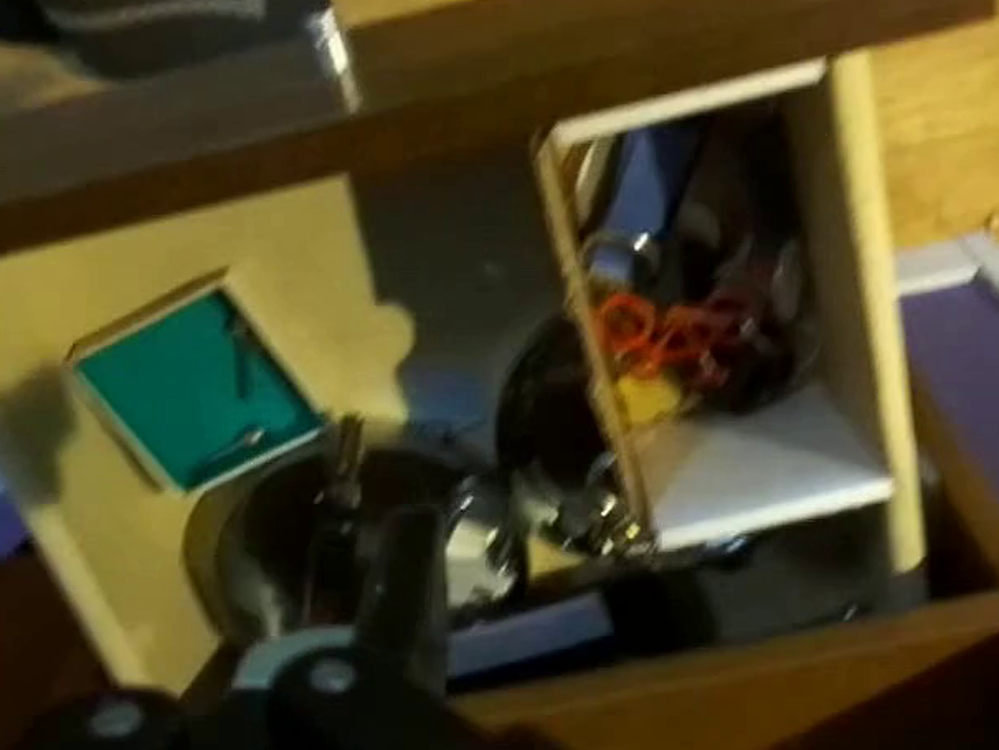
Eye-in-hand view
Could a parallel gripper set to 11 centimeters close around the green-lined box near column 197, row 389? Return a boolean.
True
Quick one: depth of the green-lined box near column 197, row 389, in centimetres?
46.0 centimeters
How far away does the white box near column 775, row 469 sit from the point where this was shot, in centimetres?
40.4 centimeters
